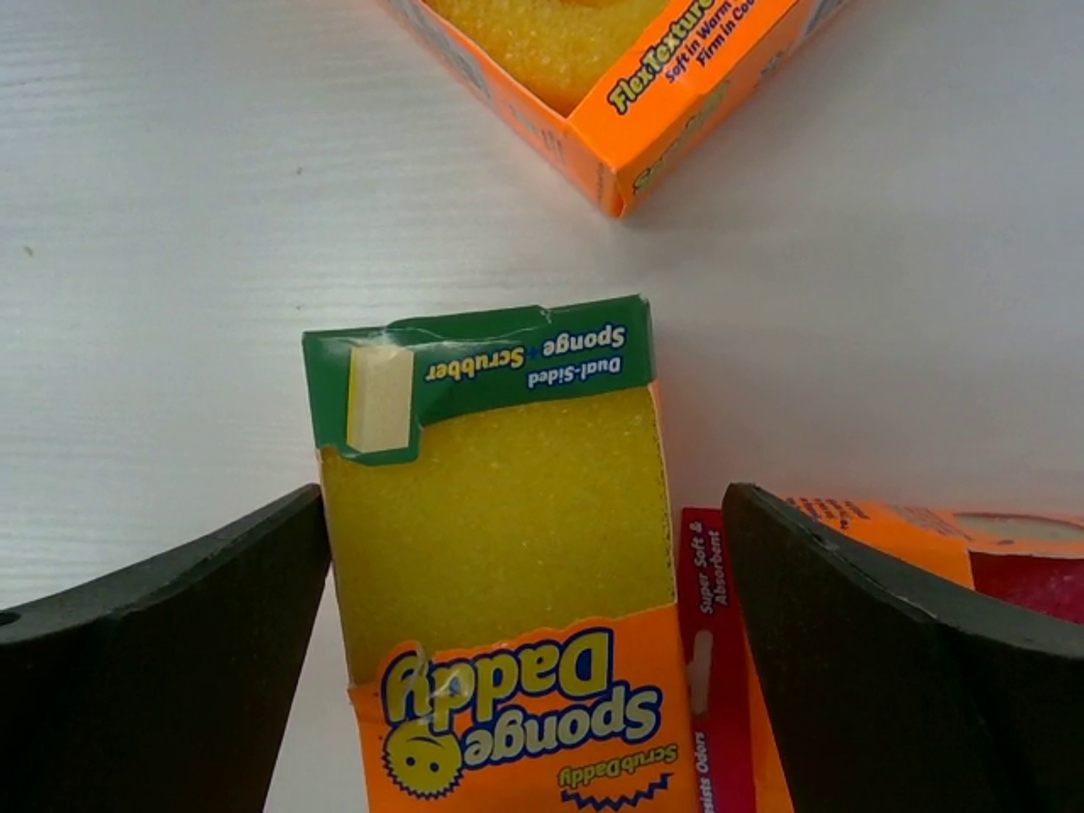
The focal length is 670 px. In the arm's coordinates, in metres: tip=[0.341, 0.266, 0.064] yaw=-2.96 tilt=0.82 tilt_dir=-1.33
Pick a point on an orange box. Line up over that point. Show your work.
Orange box: at (627, 68)
Spot straight below the gripper: (525, 502)
Gap right in the picture ≈ 0.022 m
Gap up in the picture ≈ 0.098 m
Picture right, in the arm's axes = (cos(yaw), sin(yaw)) = (cos(-2.96), sin(-2.96)) = (-0.984, -0.181)
Picture up, in the arm's axes = (-sin(yaw), cos(yaw)) = (0.181, -0.984)
Move = gap right * picture right + gap up * picture up = 0.022 * (-0.984, -0.181) + 0.098 * (0.181, -0.984) = (-0.004, -0.100) m
New position = tip + move = (0.341, 0.266) + (-0.004, -0.100) = (0.337, 0.166) m
Length of the move = sqrt((-0.004)^2 + (-0.100)^2) = 0.100 m
Lined up already (within 0.02 m)? 0.100 >= 0.02, so no
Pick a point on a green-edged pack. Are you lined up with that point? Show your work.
Green-edged pack: at (492, 559)
Spot straight below the gripper: (525, 502)
Gap right in the picture ≈ -0.006 m
Gap up in the picture ≈ -0.008 m
Picture right, in the arm's axes = (cos(yaw), sin(yaw)) = (cos(-2.96), sin(-2.96)) = (-0.984, -0.181)
Picture up, in the arm's axes = (-sin(yaw), cos(yaw)) = (0.181, -0.984)
Move = gap right * picture right + gap up * picture up = -0.006 * (-0.984, -0.181) + (-0.008) * (0.181, -0.984) = (0.004, 0.009) m
New position = tip + move = (0.341, 0.266) + (0.004, 0.009) = (0.345, 0.275) m
Length of the move = sqrt(0.004^2 + 0.009^2) = 0.010 m
Lined up (within 0.02 m)? 0.010 < 0.02, so yes
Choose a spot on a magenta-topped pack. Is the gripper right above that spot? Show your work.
Magenta-topped pack: at (1008, 576)
Spot straight below the gripper: (525, 502)
Gap right in the picture ≈ 0.110 m
Gap up in the picture ≈ -0.016 m
Picture right, in the arm's axes = (cos(yaw), sin(yaw)) = (cos(-2.96), sin(-2.96)) = (-0.984, -0.181)
Picture up, in the arm's axes = (-sin(yaw), cos(yaw)) = (0.181, -0.984)
Move = gap right * picture right + gap up * picture up = 0.110 * (-0.984, -0.181) + (-0.016) * (0.181, -0.984) = (-0.111, -0.004) m
New position = tip + move = (0.341, 0.266) + (-0.111, -0.004) = (0.230, 0.262) m
Length of the move = sqrt((-0.111)^2 + (-0.004)^2) = 0.111 m
Lined up (within 0.02 m)? 0.111 >= 0.02, so no
